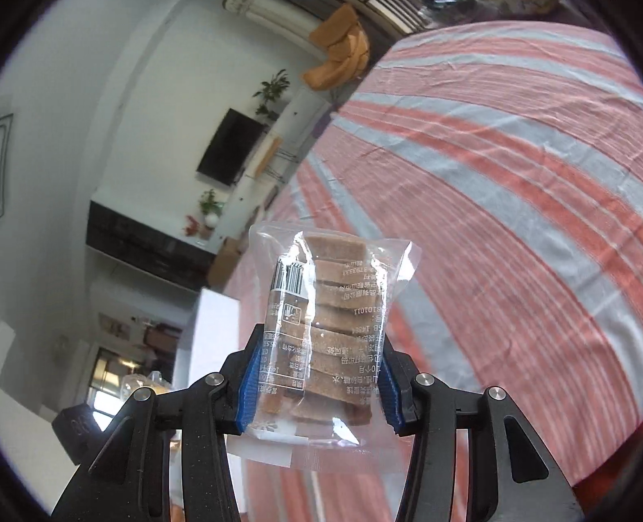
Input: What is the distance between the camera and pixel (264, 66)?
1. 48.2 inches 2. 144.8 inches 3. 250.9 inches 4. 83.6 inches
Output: 4
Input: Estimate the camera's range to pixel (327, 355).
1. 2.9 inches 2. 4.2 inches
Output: 2
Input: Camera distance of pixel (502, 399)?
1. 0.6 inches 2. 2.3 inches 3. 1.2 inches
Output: 2
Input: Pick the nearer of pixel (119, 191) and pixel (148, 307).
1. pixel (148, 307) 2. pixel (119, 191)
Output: 2
